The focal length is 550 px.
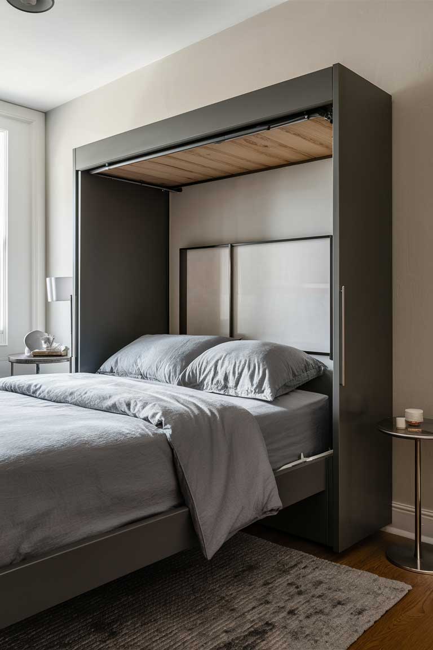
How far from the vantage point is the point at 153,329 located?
400cm

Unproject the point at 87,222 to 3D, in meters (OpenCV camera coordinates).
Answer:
(-0.85, -0.68, 3.63)

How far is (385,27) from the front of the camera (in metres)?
2.70

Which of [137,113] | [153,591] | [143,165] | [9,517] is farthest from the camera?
[137,113]

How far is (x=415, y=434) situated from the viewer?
2.26 m

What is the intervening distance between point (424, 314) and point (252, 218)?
1.32 metres

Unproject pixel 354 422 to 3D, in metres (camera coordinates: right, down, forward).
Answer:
(0.62, 0.44, 2.47)

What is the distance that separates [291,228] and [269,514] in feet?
5.68

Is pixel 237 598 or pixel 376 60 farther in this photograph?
pixel 376 60

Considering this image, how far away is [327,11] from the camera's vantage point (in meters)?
2.93

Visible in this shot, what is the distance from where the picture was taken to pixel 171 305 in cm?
407

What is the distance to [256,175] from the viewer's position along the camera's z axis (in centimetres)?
346

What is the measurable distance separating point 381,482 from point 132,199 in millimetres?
2489

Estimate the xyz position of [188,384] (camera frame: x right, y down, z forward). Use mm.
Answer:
(-147, 313, 2891)

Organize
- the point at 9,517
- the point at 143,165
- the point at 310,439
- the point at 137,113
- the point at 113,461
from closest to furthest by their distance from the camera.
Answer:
1. the point at 9,517
2. the point at 113,461
3. the point at 310,439
4. the point at 143,165
5. the point at 137,113

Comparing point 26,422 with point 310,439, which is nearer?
point 26,422

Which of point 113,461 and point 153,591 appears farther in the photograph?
point 153,591

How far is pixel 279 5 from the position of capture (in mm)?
3133

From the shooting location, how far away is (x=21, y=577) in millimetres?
1480

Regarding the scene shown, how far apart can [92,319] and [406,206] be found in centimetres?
208

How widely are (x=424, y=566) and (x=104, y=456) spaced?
4.82 feet

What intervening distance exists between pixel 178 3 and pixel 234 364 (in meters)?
2.05

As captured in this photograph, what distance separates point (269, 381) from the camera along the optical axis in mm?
2582
